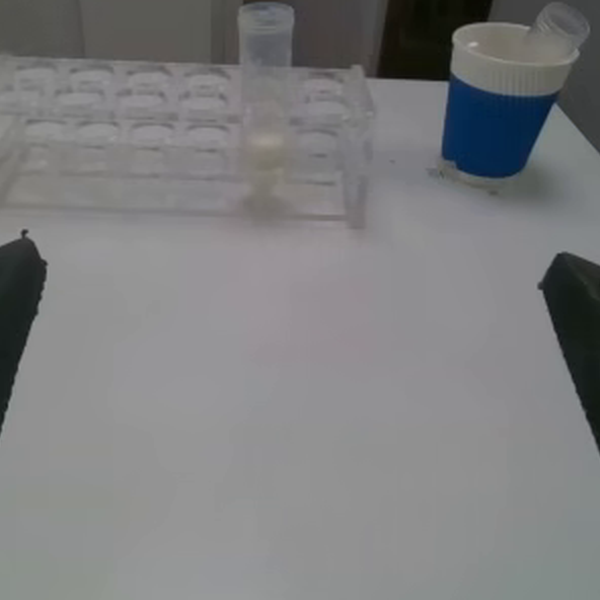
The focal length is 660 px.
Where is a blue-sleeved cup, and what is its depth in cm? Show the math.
Pixel: (507, 73)
Edge pixels: (502, 181), (517, 26)
Apparent size = √((517 − 502)² + (181 − 26)²) = 156 px
True size ≈ 10.3 cm
Depth = focal length × true size / apparent size = 660 × 10.3 / 156 = 43.6 cm
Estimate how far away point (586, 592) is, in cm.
23.8
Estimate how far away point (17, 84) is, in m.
0.412
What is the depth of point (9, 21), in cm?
133.1
